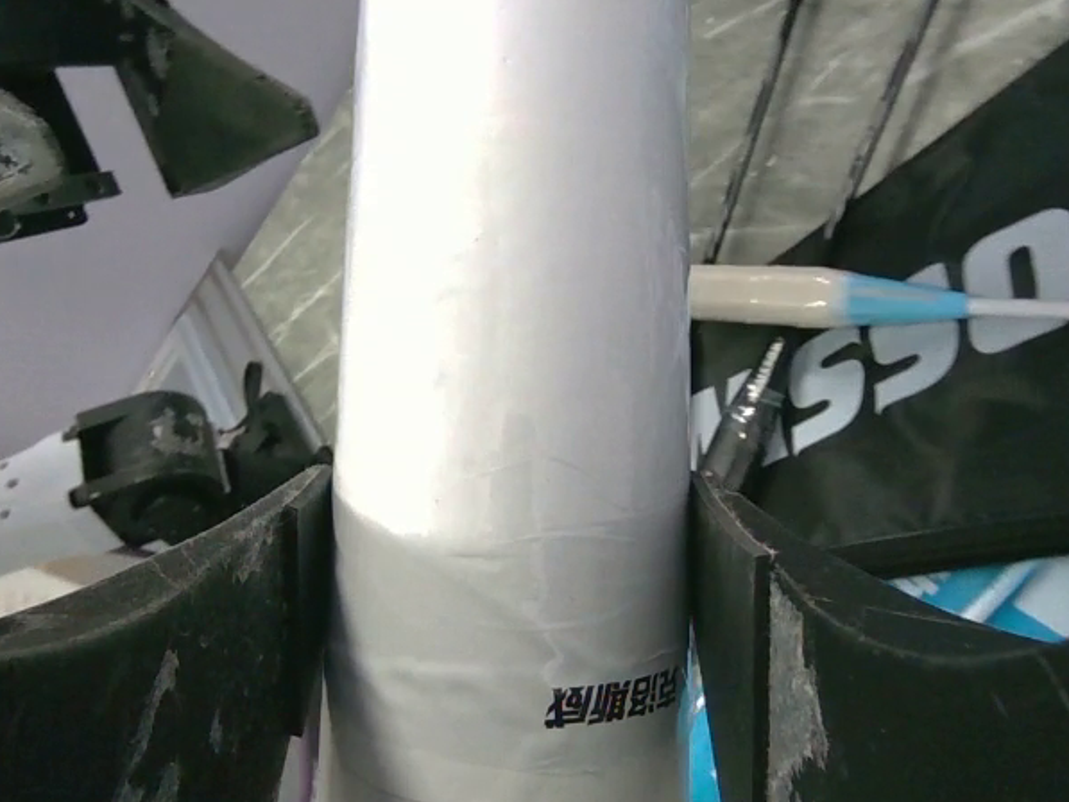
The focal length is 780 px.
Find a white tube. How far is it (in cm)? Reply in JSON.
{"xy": [511, 452], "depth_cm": 11.4}
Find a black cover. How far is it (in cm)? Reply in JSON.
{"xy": [996, 441], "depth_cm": 28.5}
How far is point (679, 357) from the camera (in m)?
0.130
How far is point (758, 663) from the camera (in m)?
0.093
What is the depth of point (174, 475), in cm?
44.2
